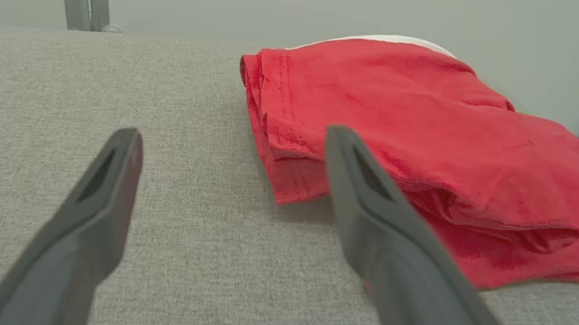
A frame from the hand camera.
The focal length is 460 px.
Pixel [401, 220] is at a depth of 8.6 centimetres.
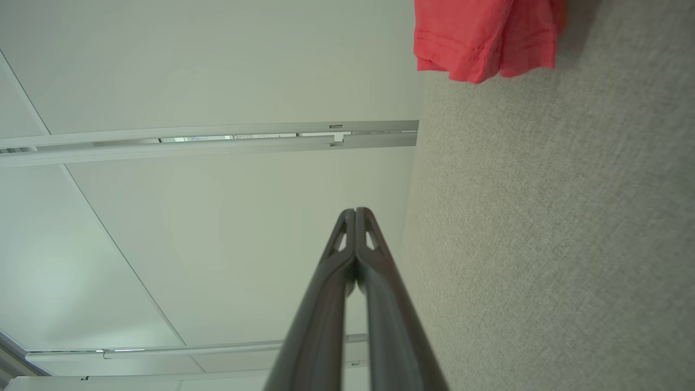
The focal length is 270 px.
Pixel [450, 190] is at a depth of 28.7 centimetres.
